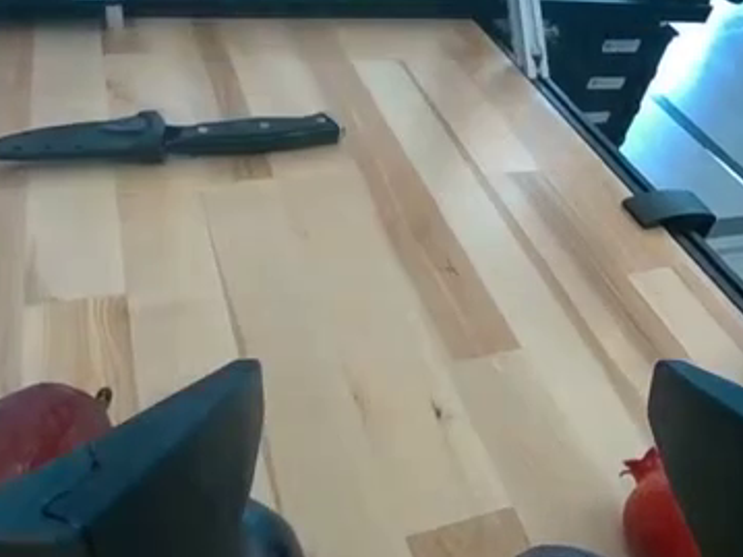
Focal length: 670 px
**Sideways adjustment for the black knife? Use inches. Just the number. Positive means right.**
-6.1

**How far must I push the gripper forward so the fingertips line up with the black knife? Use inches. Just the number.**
11.7

